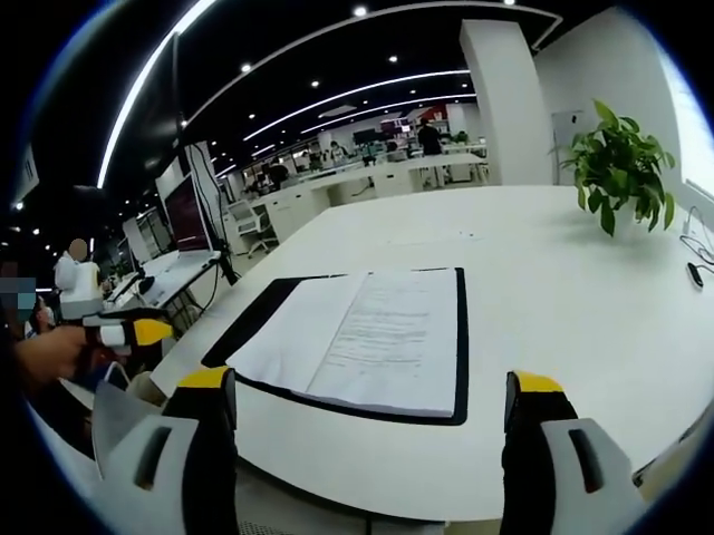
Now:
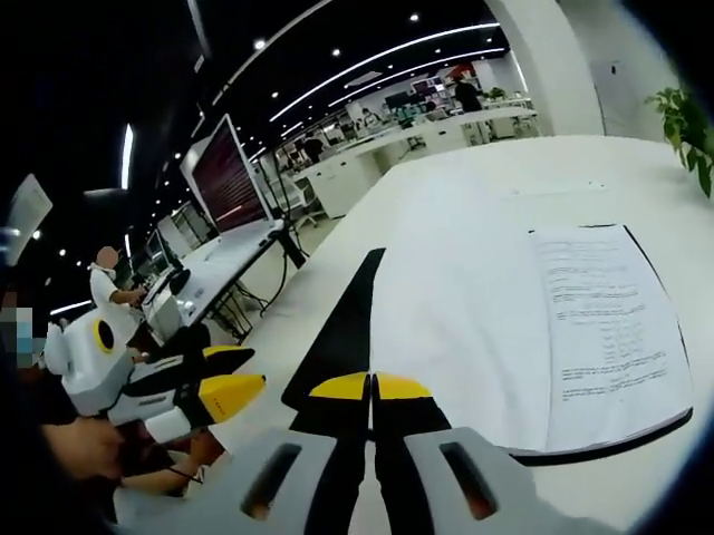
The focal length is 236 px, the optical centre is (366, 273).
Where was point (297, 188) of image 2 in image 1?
[254, 214]
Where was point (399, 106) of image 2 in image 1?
[367, 142]
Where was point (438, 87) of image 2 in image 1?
[405, 128]
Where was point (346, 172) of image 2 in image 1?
[299, 204]
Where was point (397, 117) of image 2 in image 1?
[362, 153]
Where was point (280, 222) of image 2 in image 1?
[218, 253]
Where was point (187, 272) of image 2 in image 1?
[152, 279]
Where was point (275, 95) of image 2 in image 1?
[251, 116]
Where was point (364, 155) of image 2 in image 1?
[318, 190]
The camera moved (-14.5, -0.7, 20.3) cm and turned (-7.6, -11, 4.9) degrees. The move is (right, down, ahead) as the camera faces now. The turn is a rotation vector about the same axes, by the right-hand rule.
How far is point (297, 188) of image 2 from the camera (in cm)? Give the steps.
Same point in image 1: (254, 214)
Lens distortion: too large to triangulate
Depth by eye ≈ 290.4 cm
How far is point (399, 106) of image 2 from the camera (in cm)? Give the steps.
Same point in image 1: (367, 142)
Lens distortion: too large to triangulate
Depth by eye ≈ 436.9 cm
